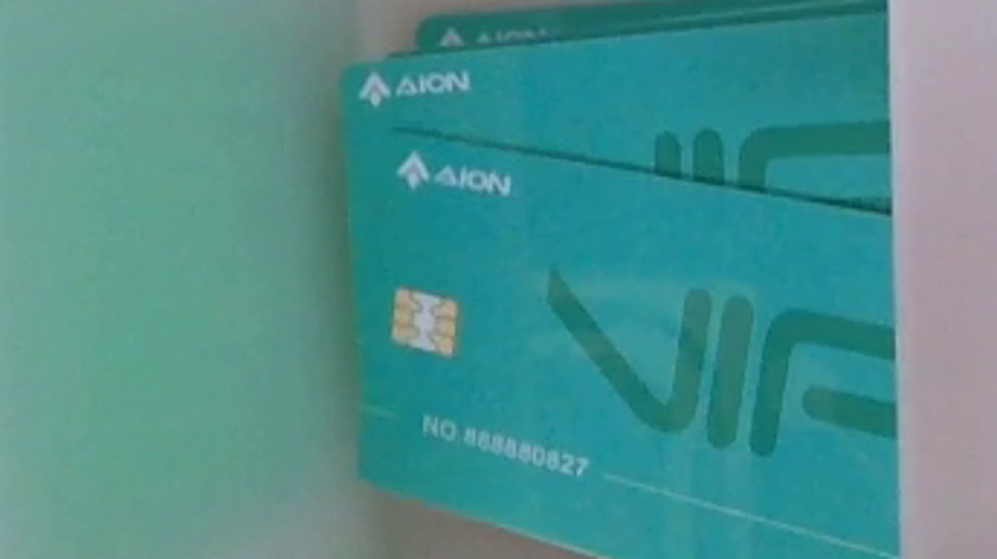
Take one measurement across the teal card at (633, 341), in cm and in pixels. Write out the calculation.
Actual size ≈ 5.3 cm
Edge pixels: (591, 553), (666, 178)
Apparent size = √((666 − 591)² + (553 − 178)²) = 382 px
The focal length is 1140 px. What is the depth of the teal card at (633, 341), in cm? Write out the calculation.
Distance from the camera = focal length × actual size / apparent size = 1140 × 5.3 / 382 = 15.8 cm
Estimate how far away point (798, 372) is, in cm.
14.2
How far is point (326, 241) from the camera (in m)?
0.172
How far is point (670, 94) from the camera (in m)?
0.145
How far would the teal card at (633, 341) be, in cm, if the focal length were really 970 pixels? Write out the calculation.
Distance from the camera = focal length × actual size / apparent size = 970 × 5.3 / 382 = 13.5 cm
